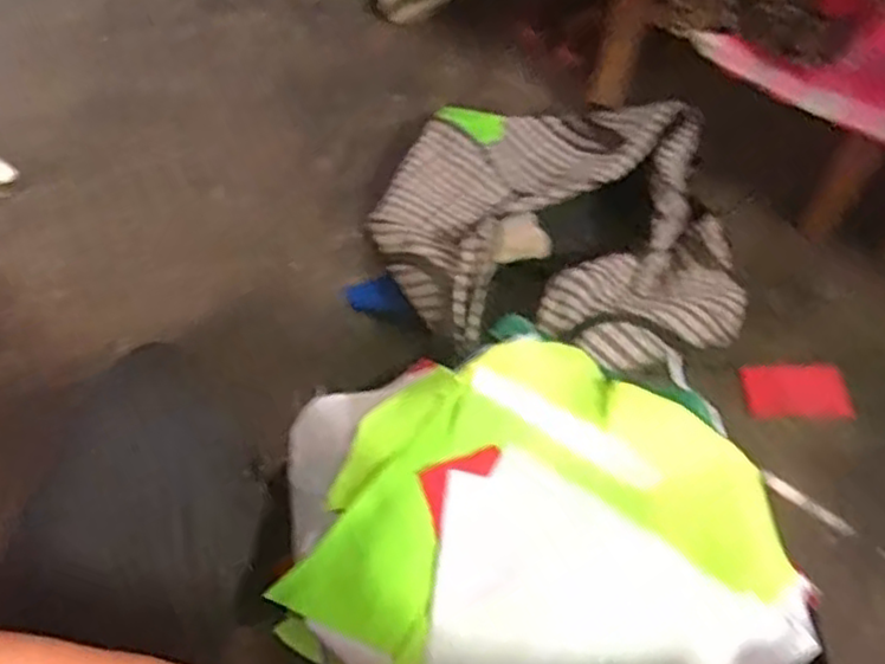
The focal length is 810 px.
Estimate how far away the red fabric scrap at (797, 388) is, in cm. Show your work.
Edge pixels: (743, 393), (848, 390)
Real size: about 13.7 cm
Size in pixels = sqrt((848 - 743)^2 + (393 - 390)^2) = 105 px
Depth = focal length * real size / size in pixels = 810 * 13.7 / 105 = 105.7 cm
